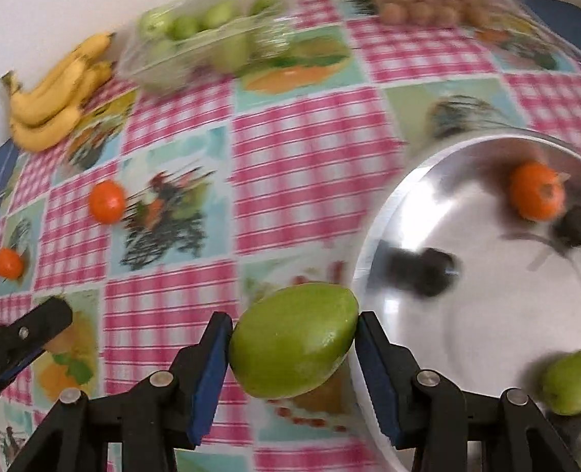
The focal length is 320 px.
<question>Judging by depth only, is the large green fruit located at (294, 340) nearer to the viewer than the orange tangerine located at (537, 190)? True or false?</question>
<answer>true</answer>
<question>Could you estimate how far the spot at pixel (192, 17) is from the camera?</question>
<answer>about 0.293 m</answer>
<question>Hey, which is nearer the camera, the spot at pixel (207, 236) or the spot at pixel (522, 297)?</question>
<answer>the spot at pixel (522, 297)</answer>
